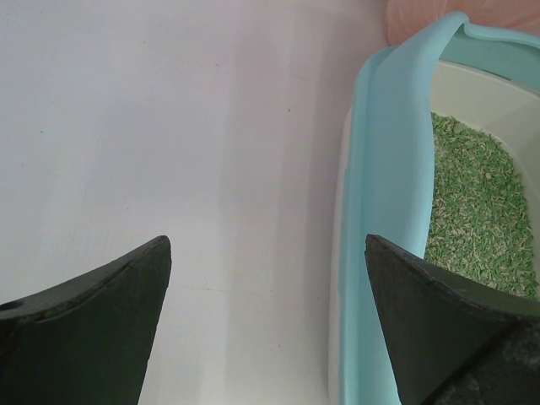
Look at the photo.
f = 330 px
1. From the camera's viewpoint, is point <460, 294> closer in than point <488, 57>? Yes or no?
Yes.
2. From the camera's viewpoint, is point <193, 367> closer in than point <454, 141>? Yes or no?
Yes.
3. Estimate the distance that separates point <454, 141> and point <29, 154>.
536 millimetres.
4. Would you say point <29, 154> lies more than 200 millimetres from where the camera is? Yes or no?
Yes.
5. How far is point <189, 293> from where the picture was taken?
335 millimetres.
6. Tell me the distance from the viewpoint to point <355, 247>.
295 millimetres.
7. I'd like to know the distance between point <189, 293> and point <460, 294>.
294 millimetres.
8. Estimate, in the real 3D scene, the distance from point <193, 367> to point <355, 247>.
194 millimetres.
